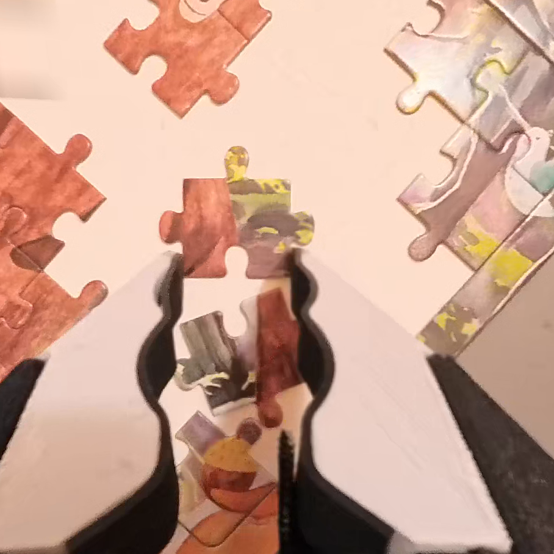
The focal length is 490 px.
How far from the camera would you say point (x=104, y=390) is?
(A) 3 inches
(B) 22 inches
(C) 12 inches
(D) 6 inches
(A)
Tell me the distance from the viewpoint to point (x=106, y=151).
(A) 10 inches
(B) 6 inches
(C) 25 inches
(D) 16 inches
(B)
Depth of point (x=279, y=91) from the viewer?
(A) 6 inches
(B) 24 inches
(C) 12 inches
(D) 48 inches
(A)
